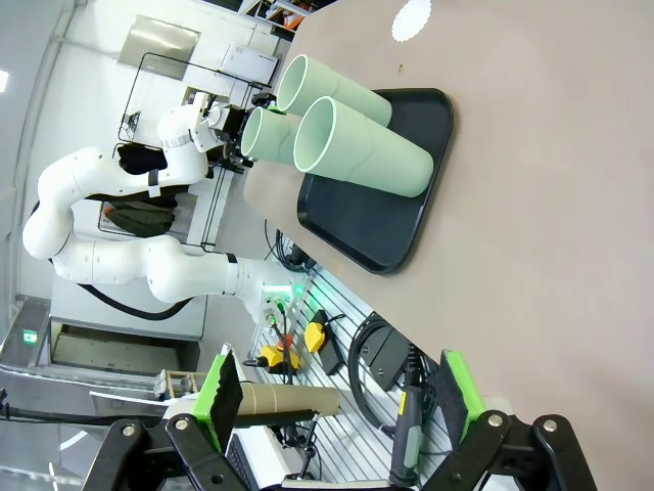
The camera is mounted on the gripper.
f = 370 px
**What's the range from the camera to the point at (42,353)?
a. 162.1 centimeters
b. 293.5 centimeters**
b

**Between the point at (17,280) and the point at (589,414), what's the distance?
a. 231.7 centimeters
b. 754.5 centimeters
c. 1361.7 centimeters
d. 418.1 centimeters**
d

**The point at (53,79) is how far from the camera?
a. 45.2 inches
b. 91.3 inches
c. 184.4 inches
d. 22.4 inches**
b

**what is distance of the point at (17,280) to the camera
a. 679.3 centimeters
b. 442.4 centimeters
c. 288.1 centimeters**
c

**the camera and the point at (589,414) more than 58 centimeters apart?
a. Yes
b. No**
b

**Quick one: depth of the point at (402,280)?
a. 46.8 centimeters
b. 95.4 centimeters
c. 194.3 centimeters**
a

